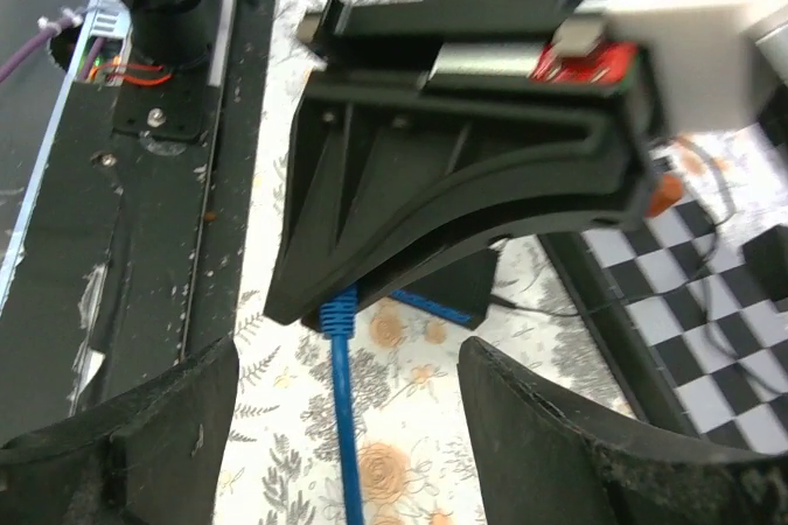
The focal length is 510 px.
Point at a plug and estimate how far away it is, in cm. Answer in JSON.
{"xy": [780, 263], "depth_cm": 46.1}
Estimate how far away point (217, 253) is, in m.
0.411
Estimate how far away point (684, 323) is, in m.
0.408
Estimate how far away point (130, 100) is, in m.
0.427
